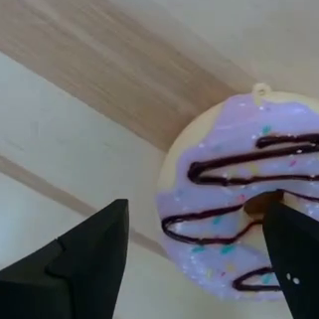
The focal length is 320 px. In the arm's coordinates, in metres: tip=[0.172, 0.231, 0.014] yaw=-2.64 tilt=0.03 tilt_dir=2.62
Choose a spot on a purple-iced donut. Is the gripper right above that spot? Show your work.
Purple-iced donut: pixel (286, 162)
Going straight down, the gripper lands at: (199, 213)
Error right in the image ≈ 0.027 m
Error up in the image ≈ 0.018 m
Image right, in the arm's axes = (cos(yaw), sin(yaw)) = (cos(-2.64), sin(-2.64)) = (-0.877, -0.481)
Image up, in the arm's axes = (-sin(yaw), cos(yaw)) = (0.481, -0.877)
Move = error right × image right + error up × image up = 0.027 × (-0.877, -0.481) + 0.018 × (0.481, -0.877) = (-0.015, -0.029) m
Goal = tip + move = (0.172, 0.231) + (-0.015, -0.029) = (0.157, 0.202) m
Length of the move = √((-0.015)² + (-0.029)²) = 0.033 m
Lined up (within 0.02 m)? 0.033 ≥ 0.02, so no
